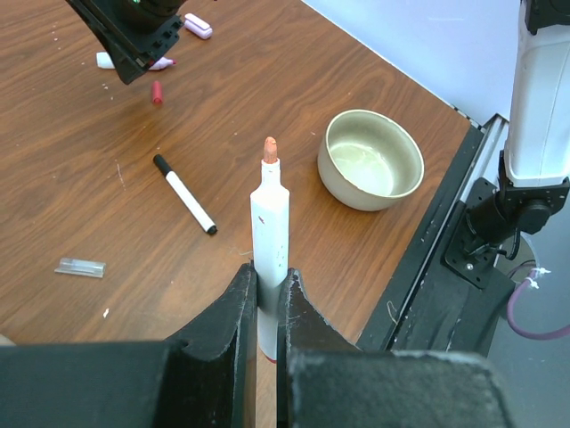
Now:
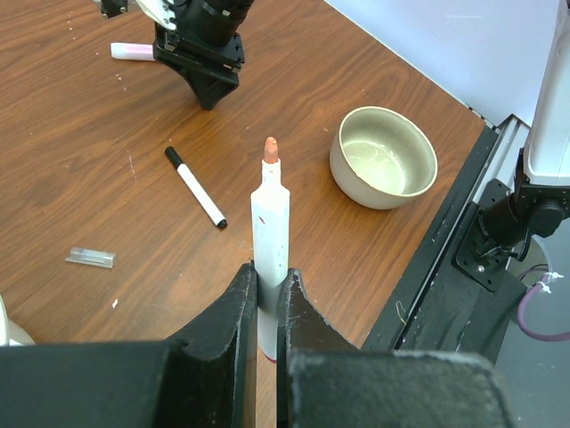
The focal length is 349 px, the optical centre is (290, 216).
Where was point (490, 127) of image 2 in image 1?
[475, 126]
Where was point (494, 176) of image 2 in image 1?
[481, 175]
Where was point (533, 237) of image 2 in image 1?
[521, 235]
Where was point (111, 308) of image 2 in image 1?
[102, 318]
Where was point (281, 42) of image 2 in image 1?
[267, 48]
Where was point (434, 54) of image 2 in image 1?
[418, 57]
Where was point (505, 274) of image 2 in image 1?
[493, 271]
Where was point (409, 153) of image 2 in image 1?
[396, 155]
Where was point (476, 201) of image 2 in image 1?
[463, 199]
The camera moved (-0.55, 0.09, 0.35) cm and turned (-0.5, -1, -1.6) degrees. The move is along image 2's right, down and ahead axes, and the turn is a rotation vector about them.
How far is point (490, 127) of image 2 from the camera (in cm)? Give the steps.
In image 1: (475, 126)
Lens distortion: small
Without the rotation = (475, 126) rotated by (0.5, 1, 1.6) degrees = (486, 127)
Parallax in x = 486 − 490 = -4 px, too small to triangulate
Estimated depth ≈ 68.2 cm
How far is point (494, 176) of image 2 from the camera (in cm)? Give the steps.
In image 1: (481, 175)
Lens distortion: small
Without the rotation = (481, 175) rotated by (0.5, 1, 1.6) degrees = (490, 177)
Parallax in x = 490 − 494 = -4 px, too small to triangulate
Estimated depth ≈ 58.3 cm
